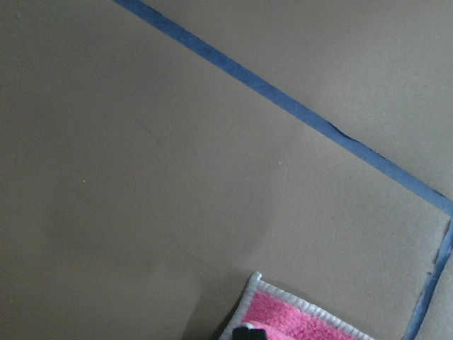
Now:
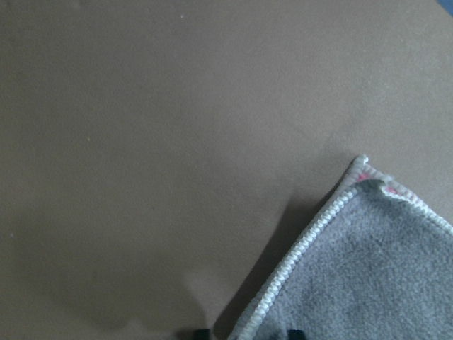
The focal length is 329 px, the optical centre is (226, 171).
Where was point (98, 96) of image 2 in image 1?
[20, 261]
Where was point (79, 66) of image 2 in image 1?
[2, 238]
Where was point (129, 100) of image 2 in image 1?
[47, 259]
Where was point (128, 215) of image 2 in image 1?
out of view
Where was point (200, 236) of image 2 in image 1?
out of view
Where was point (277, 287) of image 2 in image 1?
out of view
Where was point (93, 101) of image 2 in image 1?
[16, 266]
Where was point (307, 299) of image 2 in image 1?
out of view
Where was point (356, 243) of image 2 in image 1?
out of view
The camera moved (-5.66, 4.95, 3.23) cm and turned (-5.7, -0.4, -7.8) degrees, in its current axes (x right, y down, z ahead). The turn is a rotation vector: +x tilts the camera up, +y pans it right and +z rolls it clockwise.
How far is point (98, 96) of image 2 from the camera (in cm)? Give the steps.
In image 1: (20, 261)
Lens distortion: small
Without the rotation = (20, 261) rotated by (5.7, 0.4, 7.8) degrees = (19, 199)
Disparity in y = 199 − 96 = 103 px
Pixels from centre = 199 − 171 = 28 px
Depth = (focal length × move down − pixels from centre × move ahead) ÷ disparity = (329 × 4.95 − 28 × 3.23) ÷ 103 = (1628.55 − 90.44) ÷ 103 = 1538.11 ÷ 103 = 14.9 cm
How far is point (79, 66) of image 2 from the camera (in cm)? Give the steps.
In image 1: (2, 238)
Lens distortion: small
Without the rotation = (2, 238) rotated by (5.7, 0.4, 7.8) degrees = (3, 174)
Disparity in y = 174 − 66 = 108 px
Pixels from centre = 174 − 171 = 3 px
Depth = (focal length × move down − pixels from centre × move ahead) ÷ disparity = (329 × 4.95 − 3 × 3.23) ÷ 108 = (1628.55 − 9.69) ÷ 108 = 1618.86 ÷ 108 = 15.0 cm
